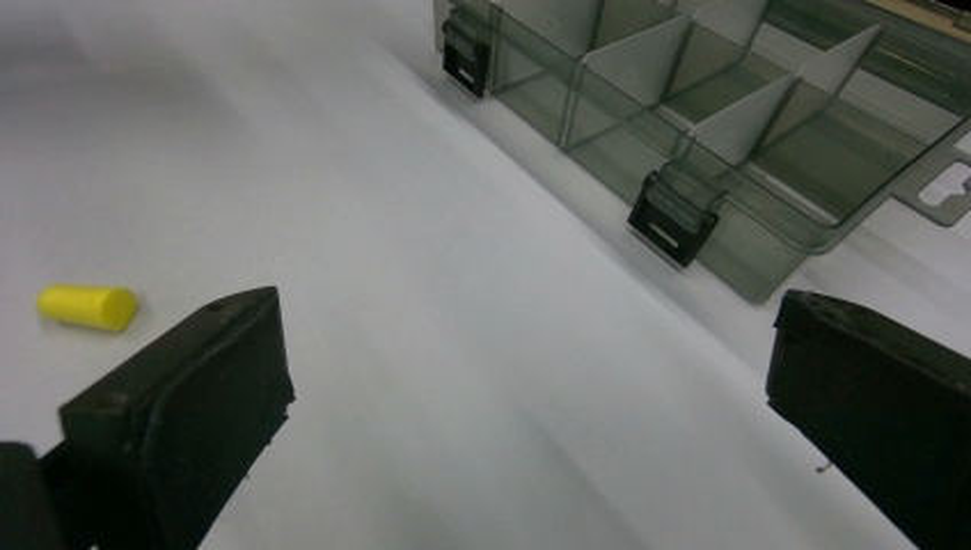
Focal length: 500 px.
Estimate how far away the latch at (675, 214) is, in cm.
16.0
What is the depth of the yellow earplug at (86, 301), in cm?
15.3
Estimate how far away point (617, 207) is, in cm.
19.3
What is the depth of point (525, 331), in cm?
15.8
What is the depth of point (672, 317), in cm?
16.4
